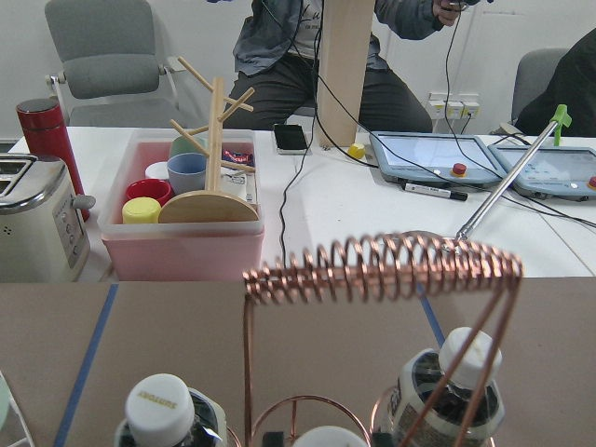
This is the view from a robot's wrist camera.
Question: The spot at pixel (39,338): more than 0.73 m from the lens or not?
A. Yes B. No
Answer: B

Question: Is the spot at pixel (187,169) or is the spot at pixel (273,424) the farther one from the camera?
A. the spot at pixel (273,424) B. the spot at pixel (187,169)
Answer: B

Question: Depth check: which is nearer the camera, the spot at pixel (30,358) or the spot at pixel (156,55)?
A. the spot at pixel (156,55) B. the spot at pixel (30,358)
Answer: B

